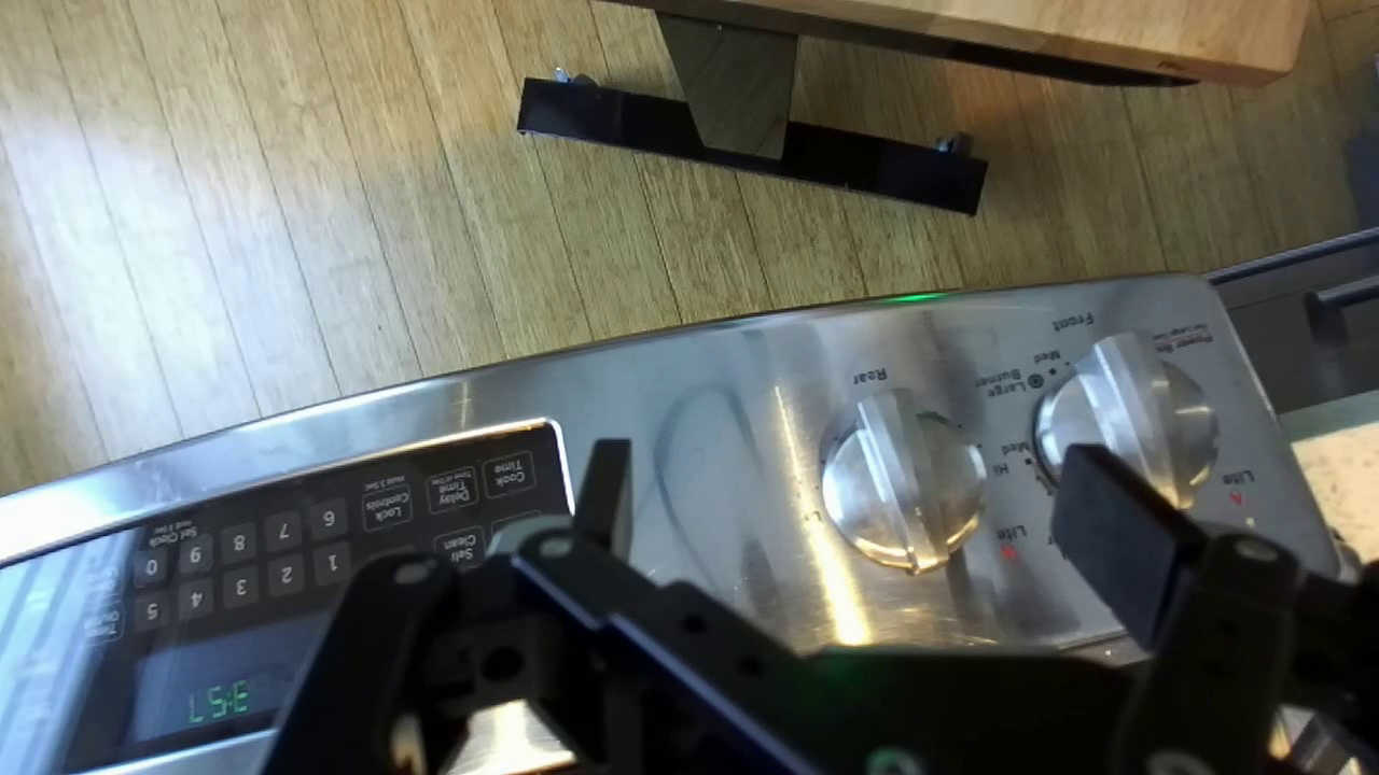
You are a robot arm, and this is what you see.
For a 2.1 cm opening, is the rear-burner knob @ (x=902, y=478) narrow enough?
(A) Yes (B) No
(B)
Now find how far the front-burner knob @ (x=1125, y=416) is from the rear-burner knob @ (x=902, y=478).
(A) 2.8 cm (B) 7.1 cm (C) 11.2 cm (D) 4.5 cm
(B)
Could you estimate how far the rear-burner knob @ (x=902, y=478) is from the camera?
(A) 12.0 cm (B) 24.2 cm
(B)
